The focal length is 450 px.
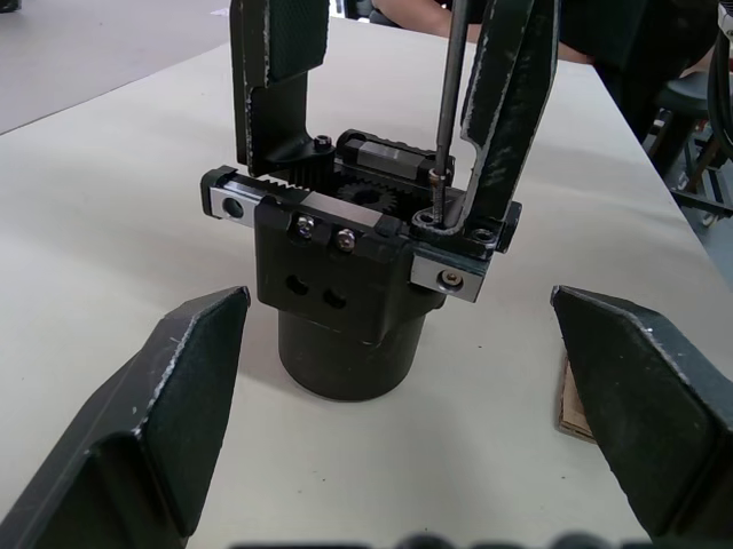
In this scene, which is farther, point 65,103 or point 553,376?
point 65,103

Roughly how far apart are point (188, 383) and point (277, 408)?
0.077m

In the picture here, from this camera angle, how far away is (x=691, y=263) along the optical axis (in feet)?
0.760

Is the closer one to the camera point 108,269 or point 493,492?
point 493,492

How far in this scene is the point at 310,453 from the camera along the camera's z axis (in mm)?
130

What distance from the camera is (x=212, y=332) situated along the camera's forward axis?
0.078 meters

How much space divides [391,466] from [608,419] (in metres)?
0.069

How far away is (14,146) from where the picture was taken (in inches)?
9.63

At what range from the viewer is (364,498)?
0.397 ft

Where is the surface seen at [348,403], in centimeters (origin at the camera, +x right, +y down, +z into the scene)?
(-0.6, 4.2, 14.4)

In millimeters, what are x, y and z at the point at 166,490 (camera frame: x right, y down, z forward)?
(-28, 30, 61)

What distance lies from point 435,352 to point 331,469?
59 mm

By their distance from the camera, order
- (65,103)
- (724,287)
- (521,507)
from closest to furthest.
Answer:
(521,507), (724,287), (65,103)

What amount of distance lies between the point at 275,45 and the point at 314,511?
0.114m

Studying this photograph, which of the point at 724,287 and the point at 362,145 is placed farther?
the point at 724,287

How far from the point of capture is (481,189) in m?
0.096

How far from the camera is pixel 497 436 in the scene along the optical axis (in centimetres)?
14.1

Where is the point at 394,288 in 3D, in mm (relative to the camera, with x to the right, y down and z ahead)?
(6, 4, 104)

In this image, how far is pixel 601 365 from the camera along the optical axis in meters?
0.081

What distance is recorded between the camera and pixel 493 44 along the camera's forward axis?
7.5 cm

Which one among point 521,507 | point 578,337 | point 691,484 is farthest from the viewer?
point 521,507

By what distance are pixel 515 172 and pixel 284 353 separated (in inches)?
3.59

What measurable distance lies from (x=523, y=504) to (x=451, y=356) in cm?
5.5
